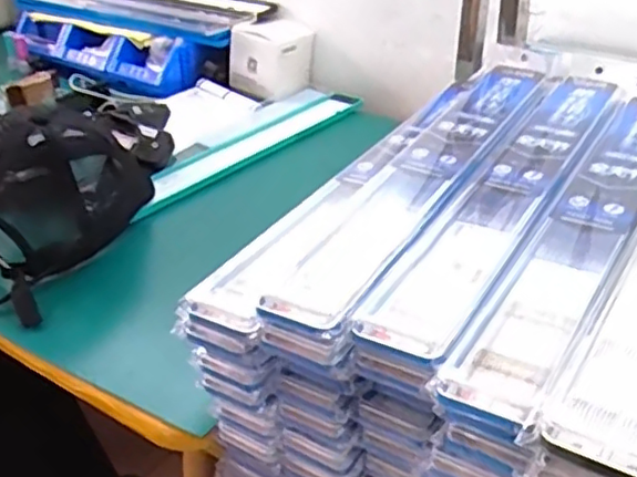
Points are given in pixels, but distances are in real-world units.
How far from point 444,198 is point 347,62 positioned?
2.192ft

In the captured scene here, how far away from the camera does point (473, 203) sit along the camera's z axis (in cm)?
50.6

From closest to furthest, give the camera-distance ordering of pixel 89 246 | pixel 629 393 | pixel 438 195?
pixel 629 393
pixel 438 195
pixel 89 246

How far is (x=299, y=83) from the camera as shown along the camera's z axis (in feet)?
3.741

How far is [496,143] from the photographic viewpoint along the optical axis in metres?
0.586

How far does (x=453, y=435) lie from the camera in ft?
1.257

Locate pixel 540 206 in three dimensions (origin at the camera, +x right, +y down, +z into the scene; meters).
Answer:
(0.158, -0.023, 0.498)

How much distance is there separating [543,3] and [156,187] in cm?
51.5

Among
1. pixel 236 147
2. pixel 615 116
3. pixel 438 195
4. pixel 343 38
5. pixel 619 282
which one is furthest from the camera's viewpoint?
pixel 343 38

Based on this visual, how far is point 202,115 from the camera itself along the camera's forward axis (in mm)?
1028

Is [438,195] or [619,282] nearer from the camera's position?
[619,282]

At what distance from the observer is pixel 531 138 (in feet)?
1.904

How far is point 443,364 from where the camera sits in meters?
0.367

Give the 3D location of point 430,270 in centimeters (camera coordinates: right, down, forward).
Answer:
(7.1, 2.0, 44.7)

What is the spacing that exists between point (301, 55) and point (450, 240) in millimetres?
733

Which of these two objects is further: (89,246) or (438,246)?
(89,246)

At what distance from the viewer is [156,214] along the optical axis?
2.735ft

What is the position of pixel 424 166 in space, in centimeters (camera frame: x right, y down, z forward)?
(8.4, -5.7, 55.4)

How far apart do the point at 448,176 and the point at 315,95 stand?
1.937 feet

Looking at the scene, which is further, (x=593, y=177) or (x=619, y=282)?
(x=593, y=177)

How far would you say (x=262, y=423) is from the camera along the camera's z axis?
1.603ft

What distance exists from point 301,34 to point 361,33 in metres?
0.103

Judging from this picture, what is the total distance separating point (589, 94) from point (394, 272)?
34.3cm
